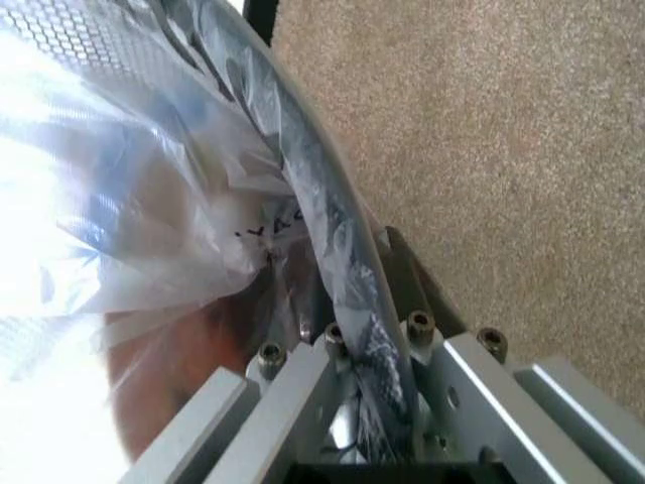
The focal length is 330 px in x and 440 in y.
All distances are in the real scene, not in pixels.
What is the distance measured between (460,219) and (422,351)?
25.9 centimetres

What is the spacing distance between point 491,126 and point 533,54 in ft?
0.168

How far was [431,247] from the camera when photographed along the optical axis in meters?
0.344

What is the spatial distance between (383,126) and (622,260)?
0.226 metres

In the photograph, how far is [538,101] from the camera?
0.274m

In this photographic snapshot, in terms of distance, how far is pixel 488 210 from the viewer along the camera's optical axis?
307 mm

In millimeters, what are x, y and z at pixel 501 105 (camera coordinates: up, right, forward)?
(92, 161, 291)

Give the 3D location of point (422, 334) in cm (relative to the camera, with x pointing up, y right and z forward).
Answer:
(-1.9, 2.9, 9.3)

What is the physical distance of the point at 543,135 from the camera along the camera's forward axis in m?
0.274

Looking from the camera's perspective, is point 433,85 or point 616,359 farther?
point 433,85

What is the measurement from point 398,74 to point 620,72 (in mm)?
179

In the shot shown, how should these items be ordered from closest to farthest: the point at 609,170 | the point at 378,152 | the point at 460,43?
the point at 609,170 → the point at 460,43 → the point at 378,152

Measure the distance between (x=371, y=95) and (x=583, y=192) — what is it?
210 mm

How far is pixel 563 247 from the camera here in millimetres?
274

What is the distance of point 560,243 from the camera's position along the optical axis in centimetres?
27.6

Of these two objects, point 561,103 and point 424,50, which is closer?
point 561,103

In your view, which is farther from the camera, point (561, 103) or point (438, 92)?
point (438, 92)

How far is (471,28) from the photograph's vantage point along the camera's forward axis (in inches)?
11.84

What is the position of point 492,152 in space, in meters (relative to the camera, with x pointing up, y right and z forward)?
(0.062, 0.157, 0.300)

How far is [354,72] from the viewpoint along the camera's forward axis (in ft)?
1.254

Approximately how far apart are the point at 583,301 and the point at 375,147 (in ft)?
0.725

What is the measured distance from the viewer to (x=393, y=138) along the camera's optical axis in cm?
35.9

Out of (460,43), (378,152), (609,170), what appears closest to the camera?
(609,170)
